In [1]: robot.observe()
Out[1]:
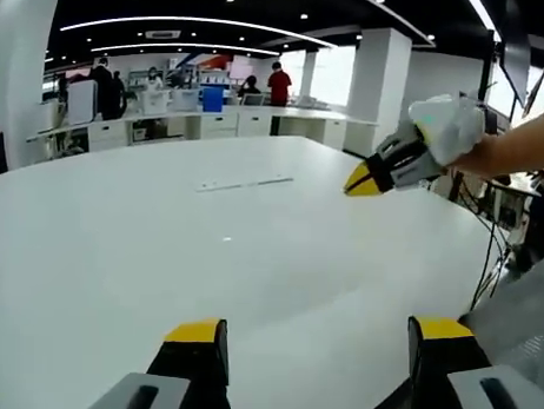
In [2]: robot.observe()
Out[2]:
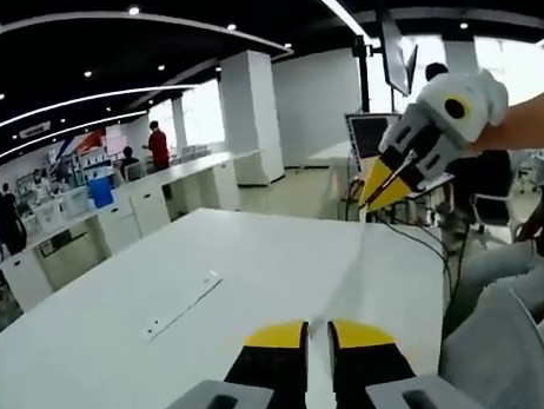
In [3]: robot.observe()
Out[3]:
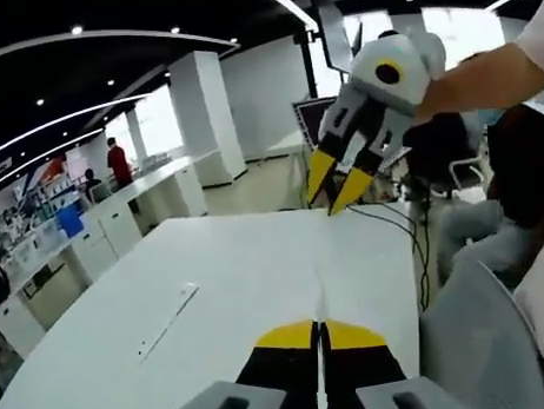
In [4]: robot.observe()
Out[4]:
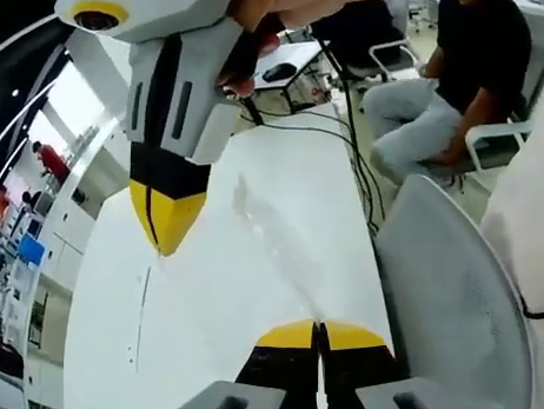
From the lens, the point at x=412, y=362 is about 0.26 m away.
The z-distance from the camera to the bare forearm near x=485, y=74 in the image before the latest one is 0.19 m.
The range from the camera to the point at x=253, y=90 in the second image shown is 4.19 m.
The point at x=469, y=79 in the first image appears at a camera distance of 3.06 m.
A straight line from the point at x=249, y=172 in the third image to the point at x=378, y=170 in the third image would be 4.75 m long.
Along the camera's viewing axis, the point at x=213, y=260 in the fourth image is 0.54 m out.
